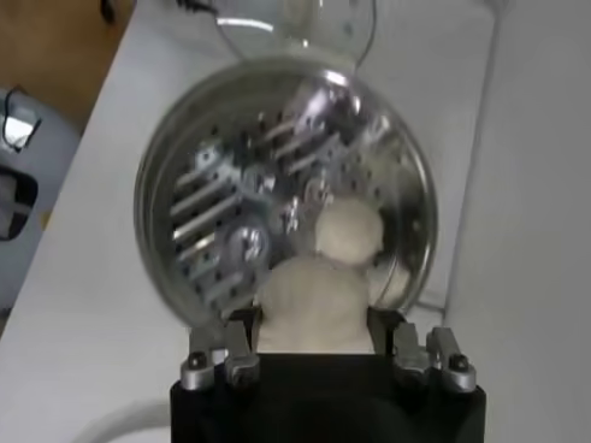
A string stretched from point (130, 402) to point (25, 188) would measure 72.4cm.
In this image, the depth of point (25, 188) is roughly 97.3cm.
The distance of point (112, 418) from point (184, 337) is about 13.1cm.
